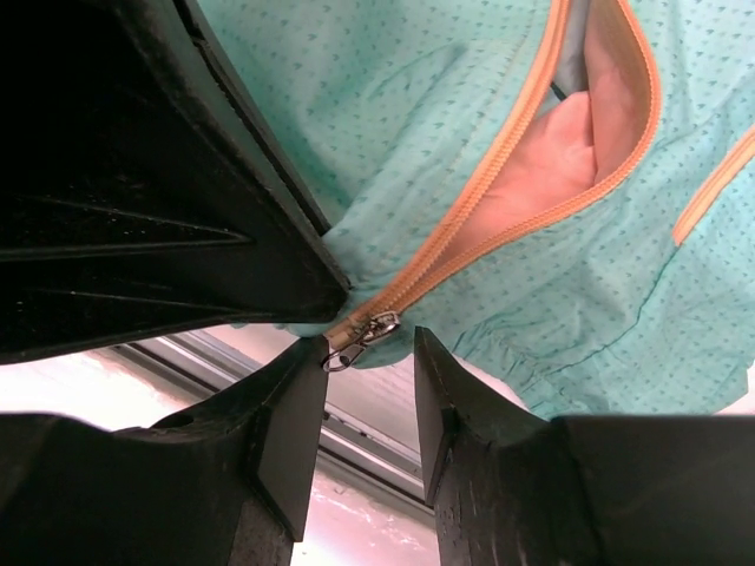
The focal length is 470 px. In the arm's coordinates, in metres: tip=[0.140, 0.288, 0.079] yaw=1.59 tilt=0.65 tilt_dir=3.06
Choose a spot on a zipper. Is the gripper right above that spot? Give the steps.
Zipper: pixel (408, 274)
Going straight down, the gripper lands at: (369, 339)
Offset right in the image ≈ 0.010 m
Offset up in the image ≈ 0.024 m
Image right, in the arm's axes = (cos(yaw), sin(yaw)) = (cos(1.59), sin(1.59)) = (-0.019, 1.000)
Image up, in the arm's axes = (-sin(yaw), cos(yaw)) = (-1.000, -0.019)
Move = offset right × image right + offset up × image up = 0.010 × (-0.019, 1.000) + 0.024 × (-1.000, -0.019) = (-0.024, 0.010) m
Target = tip + move = (0.140, 0.288) + (-0.024, 0.010) = (0.116, 0.298) m
Length of the move = √((-0.024)² + 0.010²) = 0.026 m
Lined up (within 0.02 m)? 0.026 ≥ 0.02, so no
